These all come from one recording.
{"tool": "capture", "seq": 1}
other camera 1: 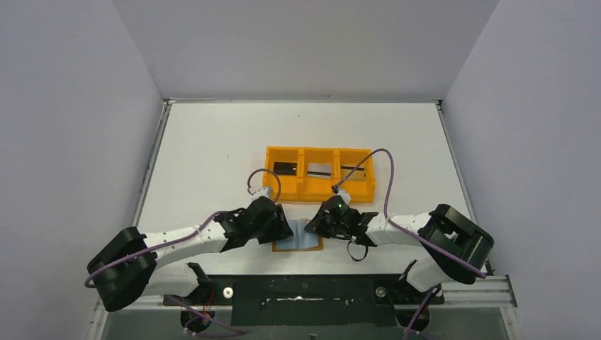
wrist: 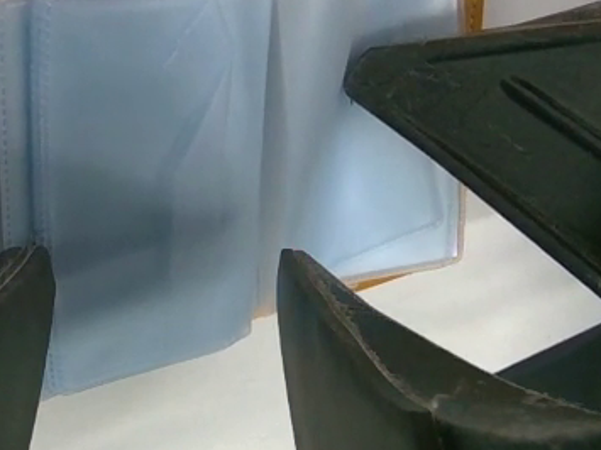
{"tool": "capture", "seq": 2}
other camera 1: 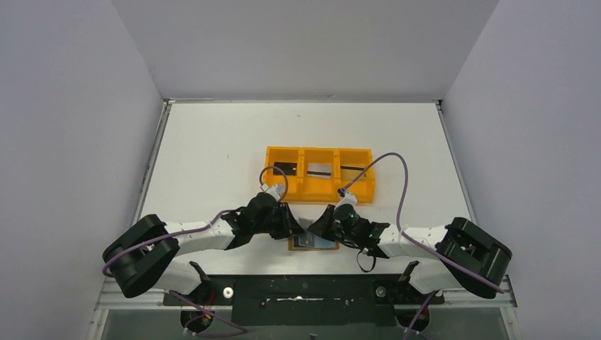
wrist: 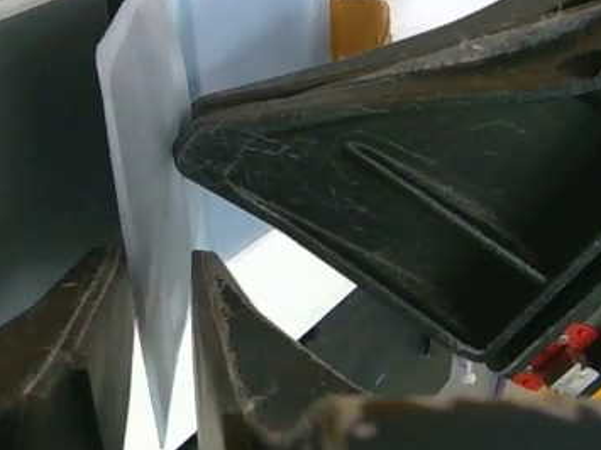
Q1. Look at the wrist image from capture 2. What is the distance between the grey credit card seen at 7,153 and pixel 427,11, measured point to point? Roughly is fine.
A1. ~20 cm

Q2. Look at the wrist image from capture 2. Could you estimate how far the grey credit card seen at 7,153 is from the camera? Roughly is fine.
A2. ~14 cm

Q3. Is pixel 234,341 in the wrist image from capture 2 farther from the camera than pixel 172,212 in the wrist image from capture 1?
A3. no

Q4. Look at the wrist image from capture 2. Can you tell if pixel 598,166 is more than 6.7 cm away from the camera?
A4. yes

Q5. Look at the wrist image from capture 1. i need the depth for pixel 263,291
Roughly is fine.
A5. ~20 cm

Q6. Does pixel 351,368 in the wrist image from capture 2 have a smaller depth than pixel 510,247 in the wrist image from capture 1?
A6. no

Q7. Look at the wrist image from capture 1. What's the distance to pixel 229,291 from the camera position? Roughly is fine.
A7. ~18 cm

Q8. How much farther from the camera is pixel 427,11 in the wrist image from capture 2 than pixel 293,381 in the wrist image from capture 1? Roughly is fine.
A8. 17 cm

